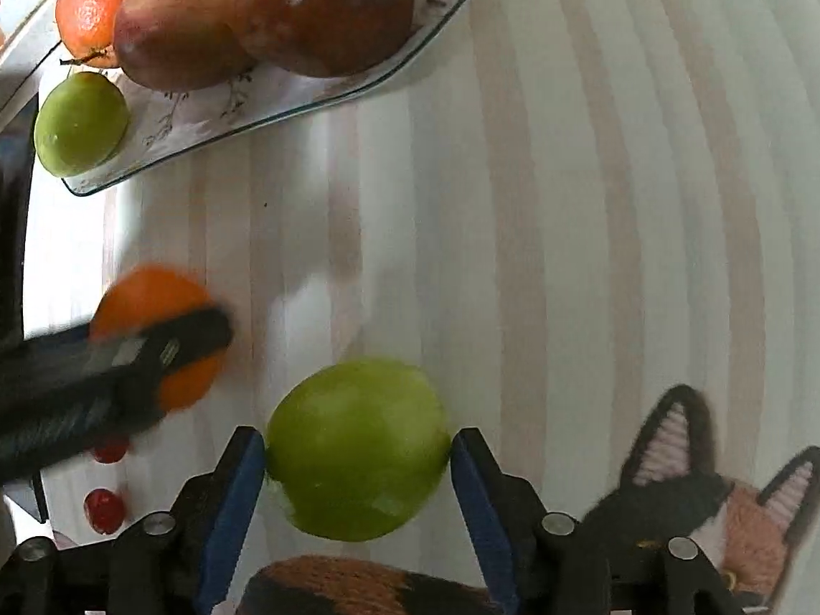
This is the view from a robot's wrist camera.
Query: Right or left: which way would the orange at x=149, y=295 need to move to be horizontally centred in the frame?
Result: Right
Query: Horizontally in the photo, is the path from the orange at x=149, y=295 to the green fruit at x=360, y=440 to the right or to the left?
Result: Right
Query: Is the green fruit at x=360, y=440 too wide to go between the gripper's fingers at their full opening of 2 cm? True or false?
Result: True
